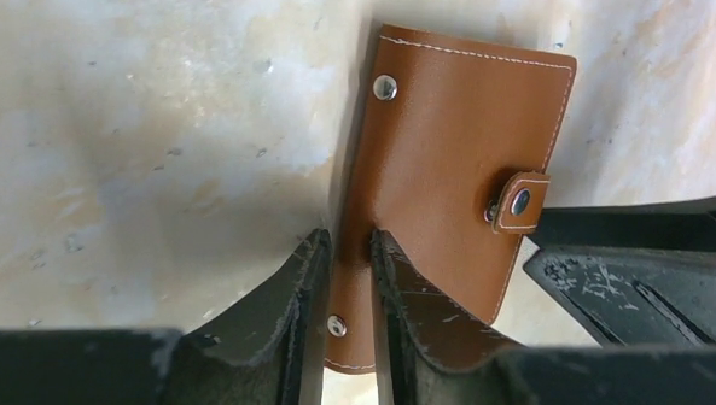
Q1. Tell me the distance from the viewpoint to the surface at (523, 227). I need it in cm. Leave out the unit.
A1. 18.1

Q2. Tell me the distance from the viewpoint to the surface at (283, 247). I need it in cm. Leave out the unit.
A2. 14.6

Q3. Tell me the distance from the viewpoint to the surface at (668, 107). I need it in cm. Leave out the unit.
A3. 27.8

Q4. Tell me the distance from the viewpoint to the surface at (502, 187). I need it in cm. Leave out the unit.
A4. 17.4

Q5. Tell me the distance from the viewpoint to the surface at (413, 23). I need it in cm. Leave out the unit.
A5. 14.4

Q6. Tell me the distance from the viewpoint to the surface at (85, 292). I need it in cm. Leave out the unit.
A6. 11.4

